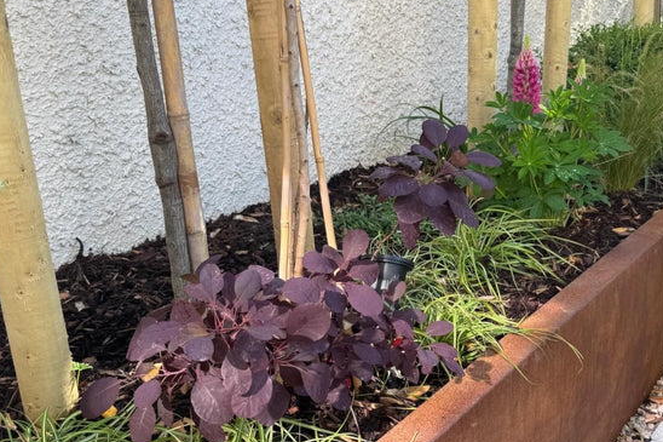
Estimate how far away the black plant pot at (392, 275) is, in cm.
207.4
